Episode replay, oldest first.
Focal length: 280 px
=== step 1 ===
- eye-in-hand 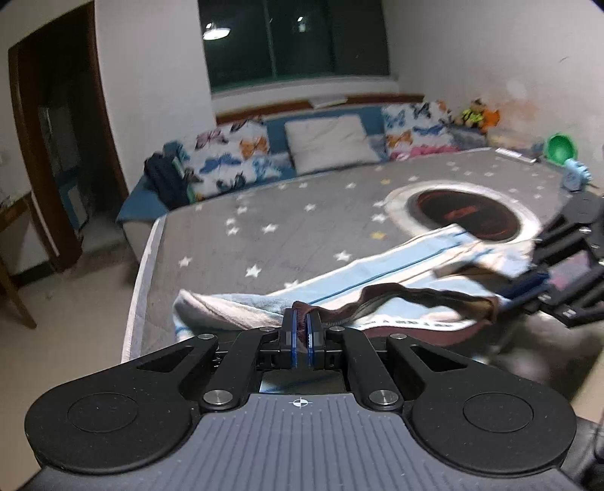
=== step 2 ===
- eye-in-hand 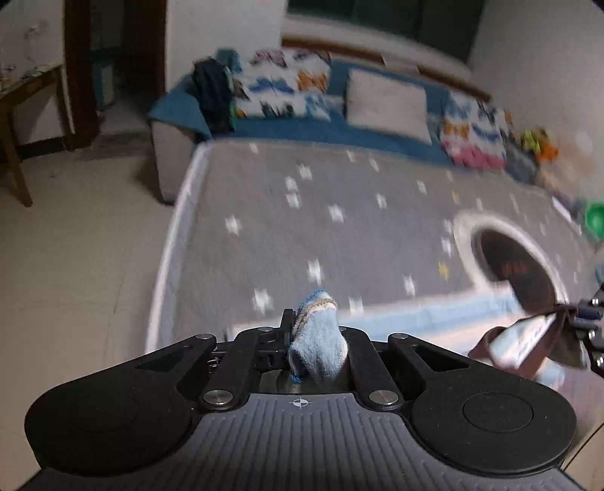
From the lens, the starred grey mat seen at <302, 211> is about 0.43 metres away.
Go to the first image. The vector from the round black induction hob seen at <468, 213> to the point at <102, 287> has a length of 2.10 metres.
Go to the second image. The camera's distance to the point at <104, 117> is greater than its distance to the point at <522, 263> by 1.76 metres.
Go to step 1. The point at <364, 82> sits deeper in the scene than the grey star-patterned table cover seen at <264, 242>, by 2.18 metres.
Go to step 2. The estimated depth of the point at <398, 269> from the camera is 0.38 metres.
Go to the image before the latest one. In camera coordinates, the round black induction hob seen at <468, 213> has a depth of 0.47 metres.
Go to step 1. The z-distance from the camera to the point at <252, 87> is 2.33 metres.
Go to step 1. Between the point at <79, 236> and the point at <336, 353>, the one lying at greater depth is the point at <79, 236>.
